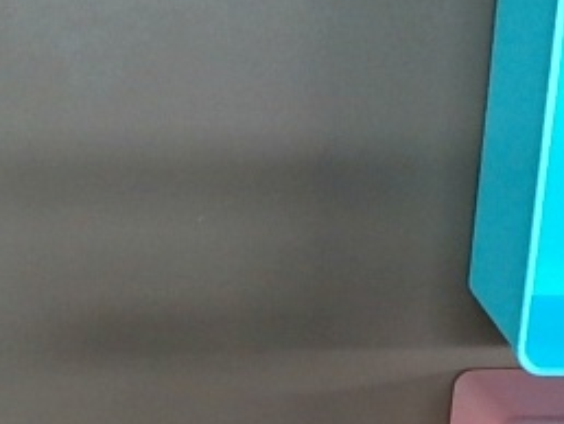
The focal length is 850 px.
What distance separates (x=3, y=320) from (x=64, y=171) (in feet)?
0.322

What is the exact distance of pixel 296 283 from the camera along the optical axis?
51.1 cm

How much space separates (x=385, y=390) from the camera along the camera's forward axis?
1.752ft

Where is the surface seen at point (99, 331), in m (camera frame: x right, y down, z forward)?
(-0.111, 0.072, 0.501)

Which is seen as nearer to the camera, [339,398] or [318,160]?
[318,160]

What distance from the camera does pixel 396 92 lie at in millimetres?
496

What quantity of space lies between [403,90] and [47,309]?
0.799 ft

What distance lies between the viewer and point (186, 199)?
0.491 meters

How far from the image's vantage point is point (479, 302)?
50.3cm

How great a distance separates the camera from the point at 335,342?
0.523 metres

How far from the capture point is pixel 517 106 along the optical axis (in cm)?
44.8

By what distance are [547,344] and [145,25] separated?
278 millimetres

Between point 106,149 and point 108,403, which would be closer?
point 106,149

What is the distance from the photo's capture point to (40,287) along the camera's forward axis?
19.31 inches

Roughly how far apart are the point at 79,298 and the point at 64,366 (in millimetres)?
45

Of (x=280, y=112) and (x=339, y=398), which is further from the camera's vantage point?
(x=339, y=398)

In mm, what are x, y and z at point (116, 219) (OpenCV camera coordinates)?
(-97, 5, 488)

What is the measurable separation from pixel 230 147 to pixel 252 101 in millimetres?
29

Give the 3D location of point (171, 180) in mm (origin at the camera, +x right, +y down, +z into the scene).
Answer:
(-64, -18, 488)

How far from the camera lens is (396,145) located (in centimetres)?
50.2

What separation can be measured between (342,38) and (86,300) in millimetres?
211
